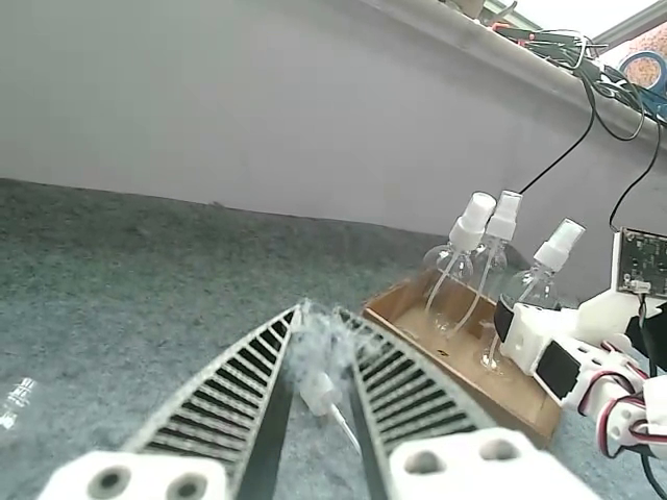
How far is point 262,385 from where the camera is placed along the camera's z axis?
10.2 cm

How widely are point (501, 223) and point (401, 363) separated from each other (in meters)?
0.327

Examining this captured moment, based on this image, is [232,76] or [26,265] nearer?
[26,265]

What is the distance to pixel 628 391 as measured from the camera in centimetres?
25.0

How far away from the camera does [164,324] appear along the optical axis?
1.049ft

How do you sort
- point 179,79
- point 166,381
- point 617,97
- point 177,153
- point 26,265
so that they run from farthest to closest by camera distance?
point 617,97
point 177,153
point 179,79
point 26,265
point 166,381

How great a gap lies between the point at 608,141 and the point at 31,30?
0.719m

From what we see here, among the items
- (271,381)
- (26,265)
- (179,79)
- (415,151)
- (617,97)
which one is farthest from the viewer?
(617,97)

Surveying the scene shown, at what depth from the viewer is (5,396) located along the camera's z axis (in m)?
0.233

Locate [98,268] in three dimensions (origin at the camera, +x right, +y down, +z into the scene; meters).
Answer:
(-0.172, 0.014, 0.345)

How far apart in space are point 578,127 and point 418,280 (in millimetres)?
393

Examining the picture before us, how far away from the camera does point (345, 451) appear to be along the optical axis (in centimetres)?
28.5

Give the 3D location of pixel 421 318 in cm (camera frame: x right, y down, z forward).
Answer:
(8.6, 6.7, 45.8)

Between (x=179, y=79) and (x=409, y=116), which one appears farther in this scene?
(x=409, y=116)

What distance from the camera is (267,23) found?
41.8 cm

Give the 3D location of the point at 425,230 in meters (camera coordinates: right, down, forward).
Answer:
(0.130, -0.027, 0.663)

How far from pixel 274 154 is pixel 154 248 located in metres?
0.168

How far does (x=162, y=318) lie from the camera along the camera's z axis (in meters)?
0.325

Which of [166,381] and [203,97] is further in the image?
[203,97]

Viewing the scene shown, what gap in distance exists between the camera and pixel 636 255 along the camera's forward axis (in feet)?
0.979

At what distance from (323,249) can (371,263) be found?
58mm

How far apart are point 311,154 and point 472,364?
27.1 cm

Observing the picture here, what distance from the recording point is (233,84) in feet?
1.435
